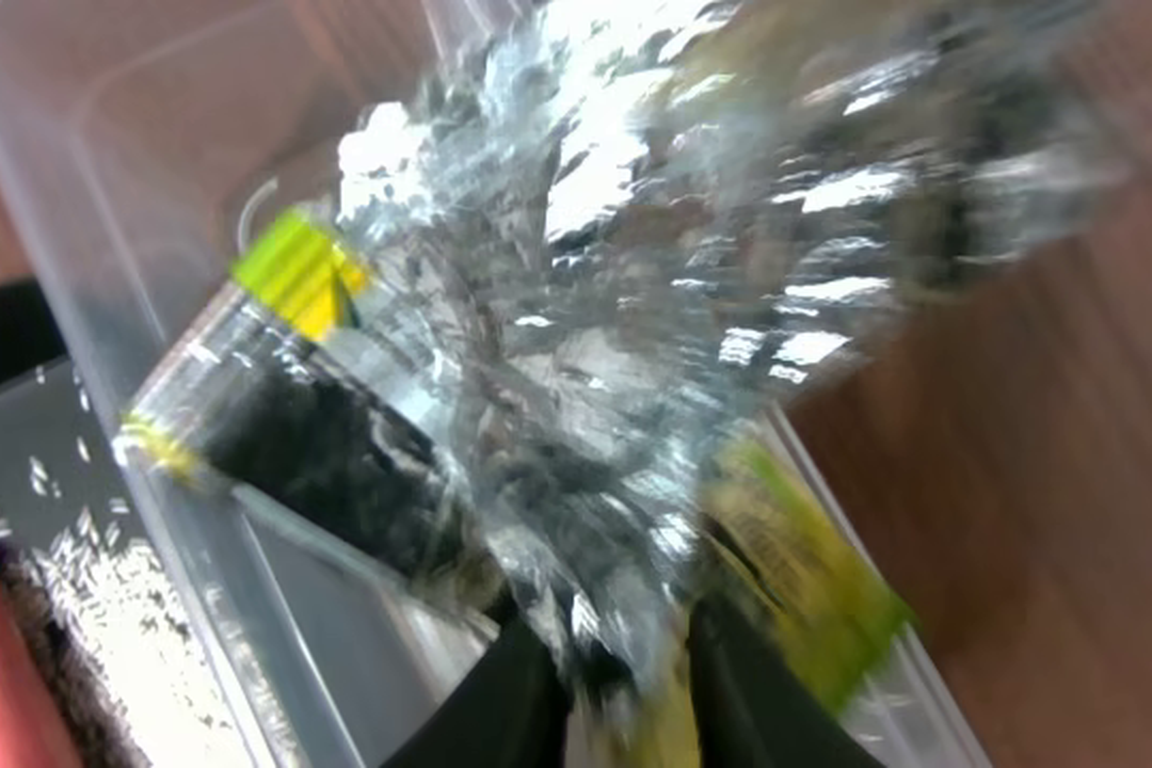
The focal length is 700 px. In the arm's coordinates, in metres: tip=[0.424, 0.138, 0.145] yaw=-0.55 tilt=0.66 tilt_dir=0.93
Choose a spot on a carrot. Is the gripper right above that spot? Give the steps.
Carrot: pixel (7, 722)
Going straight down, the gripper lands at: (586, 566)
Error right in the picture ≈ -0.174 m
Error up in the picture ≈ -0.047 m
Picture right, in the arm's axes = (cos(yaw), sin(yaw)) = (cos(-0.55), sin(-0.55)) = (0.853, -0.523)
Picture up, in the arm's axes = (-sin(yaw), cos(yaw)) = (0.523, 0.853)
Move = error right × picture right + error up × picture up = -0.174 × (0.853, -0.523) + (-0.047) × (0.523, 0.853) = (-0.173, 0.051) m
New position = tip + move = (0.424, 0.138) + (-0.173, 0.051) = (0.251, 0.189) m
Distance to move = √((-0.173)² + 0.051²) = 0.180 m
Lined up (within 0.02 m)? 0.180 ≥ 0.02, so no
